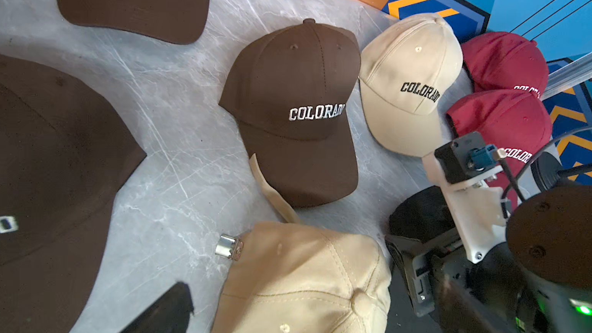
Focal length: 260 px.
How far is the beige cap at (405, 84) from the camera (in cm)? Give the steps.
Real span ~ 22.2 cm
Endpoints: (389, 149), (423, 14)
Span in the image = sqrt((423 - 389)**2 + (149 - 14)**2) = 139 px
Distance from the camera = focal length * real span / span in the image = 260 * 22.2 / 139 = 41.5 cm
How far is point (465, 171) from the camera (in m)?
0.209
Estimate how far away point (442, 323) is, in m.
0.096
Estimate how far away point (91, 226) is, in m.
0.234
